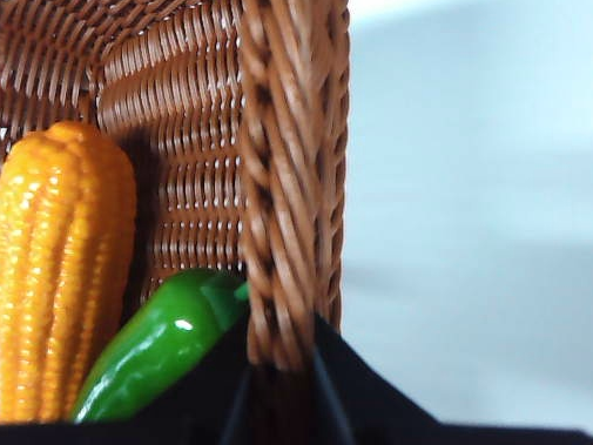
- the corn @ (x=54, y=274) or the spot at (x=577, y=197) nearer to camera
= corn @ (x=54, y=274)
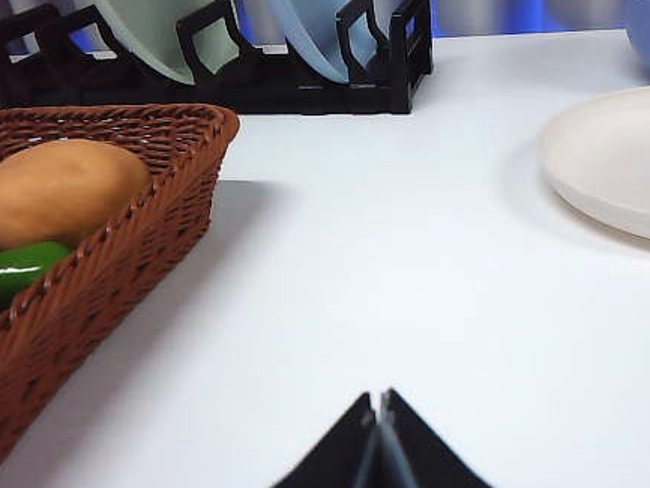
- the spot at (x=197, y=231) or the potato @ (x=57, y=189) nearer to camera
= potato @ (x=57, y=189)
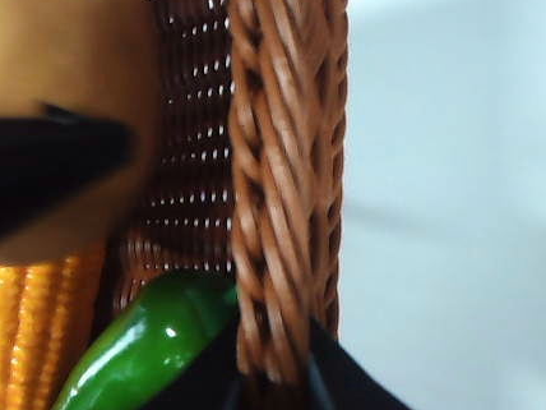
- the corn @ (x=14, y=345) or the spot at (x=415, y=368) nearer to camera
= corn @ (x=14, y=345)
